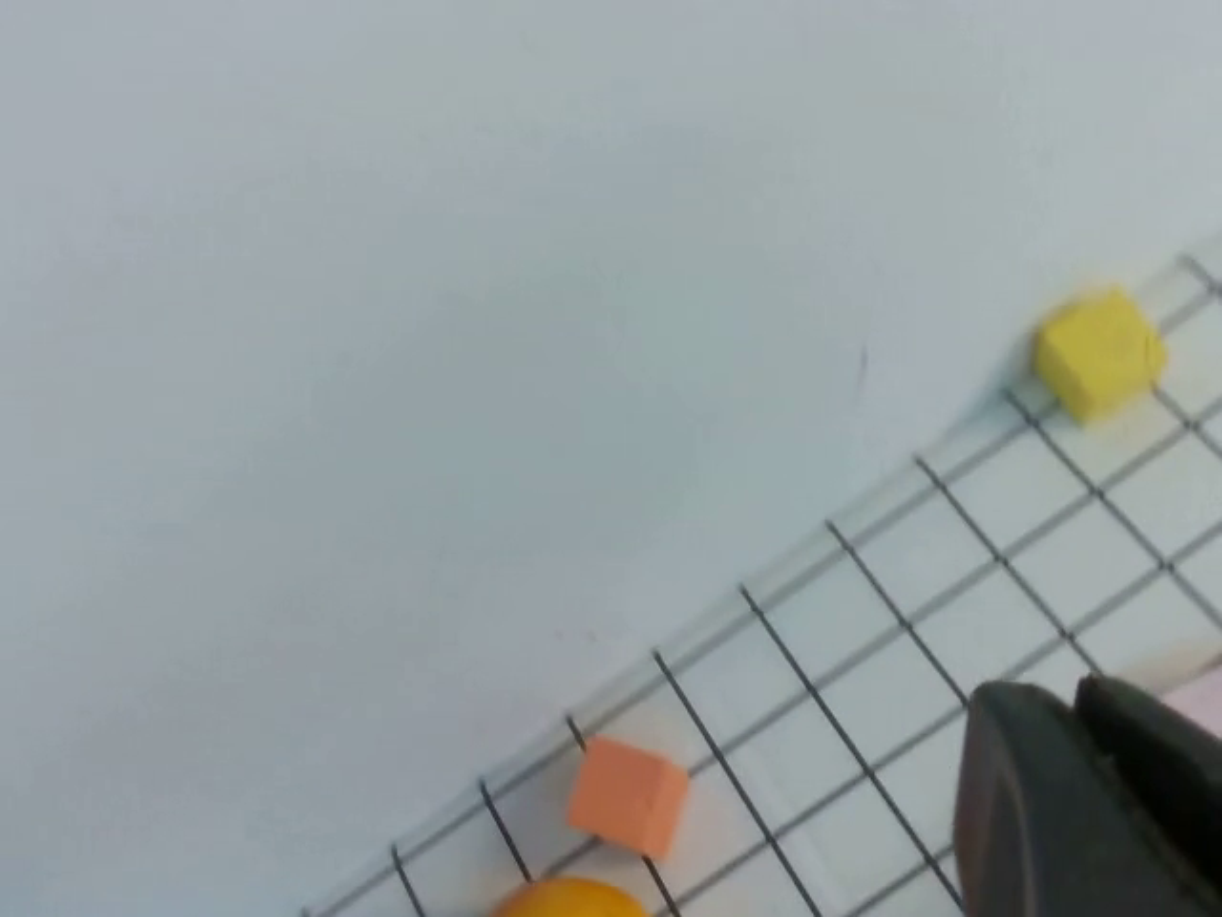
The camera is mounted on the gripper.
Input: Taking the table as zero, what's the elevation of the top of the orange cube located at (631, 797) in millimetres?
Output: 37
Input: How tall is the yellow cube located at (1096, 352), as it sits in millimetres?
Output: 28
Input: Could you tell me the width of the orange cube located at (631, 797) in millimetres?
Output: 46
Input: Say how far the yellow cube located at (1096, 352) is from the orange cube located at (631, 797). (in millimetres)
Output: 285
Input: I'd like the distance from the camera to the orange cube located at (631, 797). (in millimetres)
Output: 482
